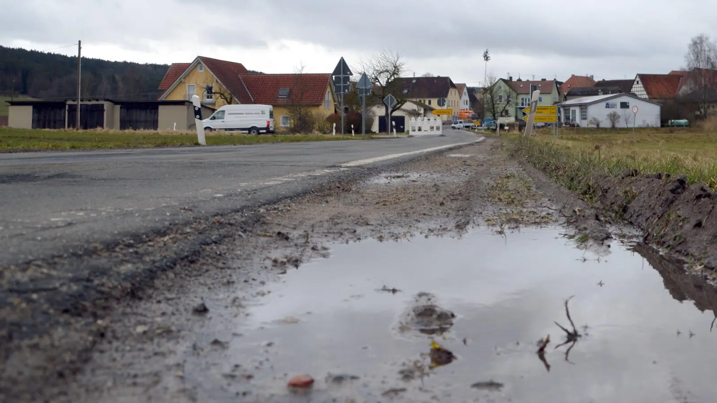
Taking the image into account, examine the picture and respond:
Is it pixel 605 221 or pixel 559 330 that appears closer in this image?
pixel 559 330

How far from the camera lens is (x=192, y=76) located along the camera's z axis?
6344cm

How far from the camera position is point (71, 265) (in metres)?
3.11

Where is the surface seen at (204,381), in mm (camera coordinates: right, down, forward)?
(-484, 565, 2211)

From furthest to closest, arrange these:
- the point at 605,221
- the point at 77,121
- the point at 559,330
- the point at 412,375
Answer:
1. the point at 77,121
2. the point at 605,221
3. the point at 559,330
4. the point at 412,375

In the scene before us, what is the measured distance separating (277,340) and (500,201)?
5087mm

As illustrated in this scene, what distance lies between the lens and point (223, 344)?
2600 millimetres

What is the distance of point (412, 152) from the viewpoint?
17625 millimetres

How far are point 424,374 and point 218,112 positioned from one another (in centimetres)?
4673

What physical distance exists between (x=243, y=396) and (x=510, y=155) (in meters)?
15.9

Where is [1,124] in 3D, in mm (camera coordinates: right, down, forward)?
(-30672, -6596, 60531)

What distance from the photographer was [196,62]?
6269cm

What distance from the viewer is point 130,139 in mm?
25328

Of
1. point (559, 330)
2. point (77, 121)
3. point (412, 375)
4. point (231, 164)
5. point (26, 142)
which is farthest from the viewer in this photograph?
point (77, 121)

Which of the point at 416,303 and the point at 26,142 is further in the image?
the point at 26,142

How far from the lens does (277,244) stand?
4.63m

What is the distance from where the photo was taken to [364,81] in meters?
37.1

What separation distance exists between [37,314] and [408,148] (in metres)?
19.2

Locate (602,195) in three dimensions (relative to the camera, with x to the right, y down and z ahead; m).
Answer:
(2.57, -0.06, 7.43)

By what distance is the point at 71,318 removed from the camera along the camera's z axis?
8.20ft

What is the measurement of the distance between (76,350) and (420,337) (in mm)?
1288

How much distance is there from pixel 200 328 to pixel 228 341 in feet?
0.52

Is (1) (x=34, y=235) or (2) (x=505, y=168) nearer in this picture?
(1) (x=34, y=235)
